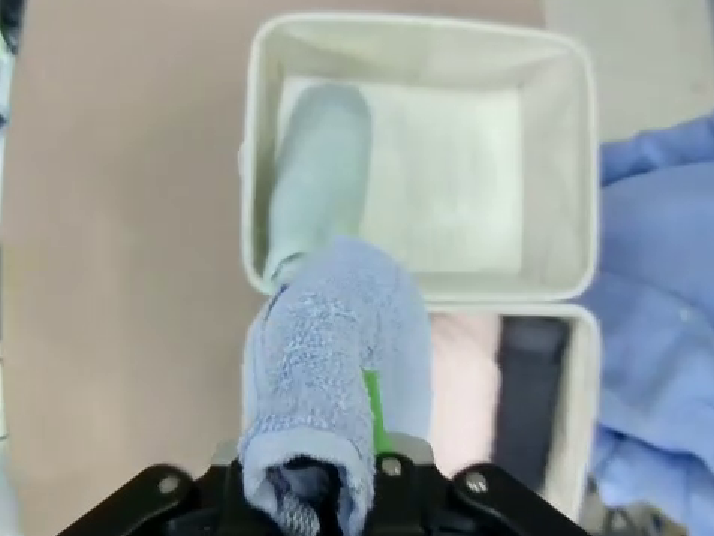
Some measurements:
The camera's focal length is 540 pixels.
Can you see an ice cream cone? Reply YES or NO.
NO

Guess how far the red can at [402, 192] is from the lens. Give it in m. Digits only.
not found

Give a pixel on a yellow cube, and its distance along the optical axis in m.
not in view

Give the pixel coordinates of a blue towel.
[321, 366]

